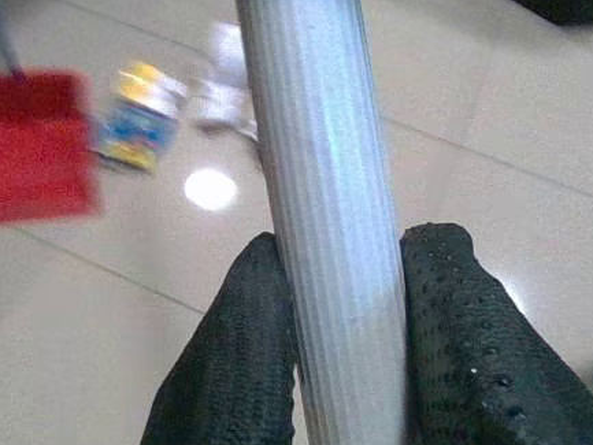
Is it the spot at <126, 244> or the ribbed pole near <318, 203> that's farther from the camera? The spot at <126, 244>.
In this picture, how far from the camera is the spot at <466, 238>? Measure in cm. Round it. Roughly 9 centimetres.
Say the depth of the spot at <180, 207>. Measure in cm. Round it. Roughly 101 centimetres.
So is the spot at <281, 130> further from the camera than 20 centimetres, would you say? No.
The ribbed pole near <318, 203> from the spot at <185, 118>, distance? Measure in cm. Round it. Roughly 109 centimetres.
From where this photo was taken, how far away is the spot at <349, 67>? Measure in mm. Roughly 88 millimetres.
